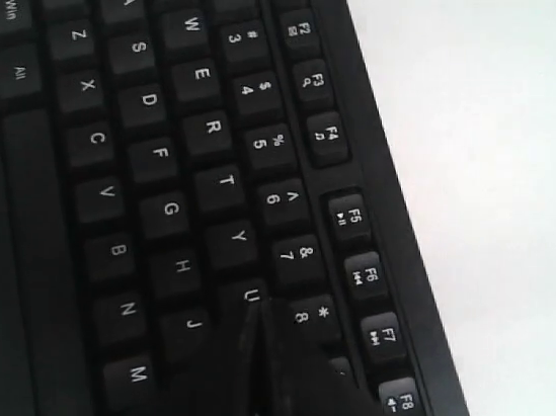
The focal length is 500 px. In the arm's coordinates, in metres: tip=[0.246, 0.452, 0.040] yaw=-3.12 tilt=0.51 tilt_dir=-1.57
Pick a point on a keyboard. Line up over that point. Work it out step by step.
Keyboard: at (161, 153)
Where the gripper would land: (253, 350)
Offset right in the picture: about -0.031 m
Offset up in the picture: about 0.062 m
Picture right, in the arm's axes = (cos(yaw), sin(yaw)) = (cos(-3.12), sin(-3.12)) = (-1.000, -0.022)
Picture up, in the arm's axes = (-sin(yaw), cos(yaw)) = (0.022, -1.000)
Move = offset right * picture right + offset up * picture up = -0.031 * (-1.000, -0.022) + 0.062 * (0.022, -1.000) = (0.032, -0.061) m
Target = tip + move = (0.246, 0.452) + (0.032, -0.061) = (0.278, 0.391) m
Length of the move = sqrt(0.032^2 + (-0.061)^2) = 0.069 m
Already lined up (within 0.02 m)? 0.069 >= 0.02, so no
